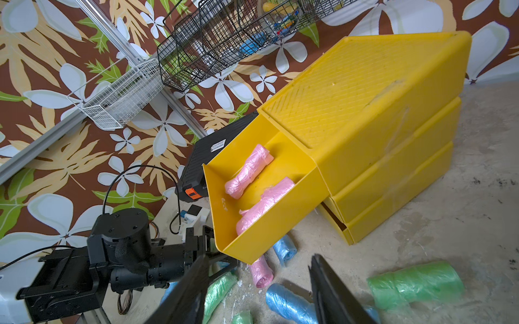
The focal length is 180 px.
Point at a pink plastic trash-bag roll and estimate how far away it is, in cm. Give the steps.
Position in the image: (260, 158)
Edge pixels: (230, 195), (267, 149)
Apparent size = √((267 - 230)² + (195 - 149)²) = 59 px
Actual size ≈ 9.8 cm
Distance = focal length · actual size / apparent size = 180 · 9.8 / 59 = 29.9 cm
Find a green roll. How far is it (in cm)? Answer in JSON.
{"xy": [431, 281], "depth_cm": 22.6}
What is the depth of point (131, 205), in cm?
73.1
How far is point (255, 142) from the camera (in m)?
0.37
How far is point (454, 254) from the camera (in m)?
0.26
